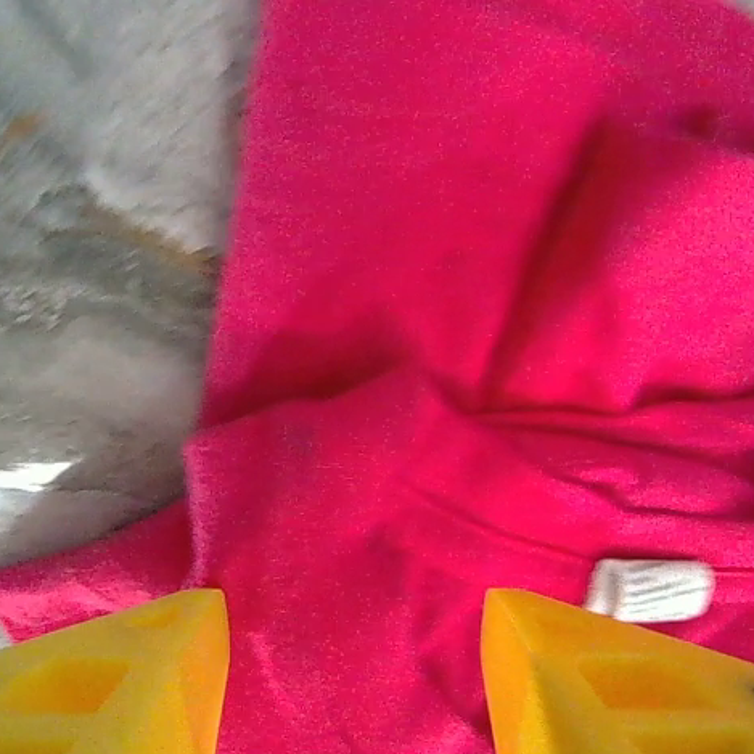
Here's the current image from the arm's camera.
How far left or right of the fingertips is the red cloth at x=532, y=341? 3.3 cm to the right.
Euclidean distance, fingertips → the small white tag at x=632, y=590? 7.9 cm.
How much does the wrist need to advance for the fingertips to be even with the red cloth at x=532, y=341? 4.2 cm.
Vertical misalignment, gripper frame, to the red cloth at x=532, y=341: how much and which way? 2.8 cm up.
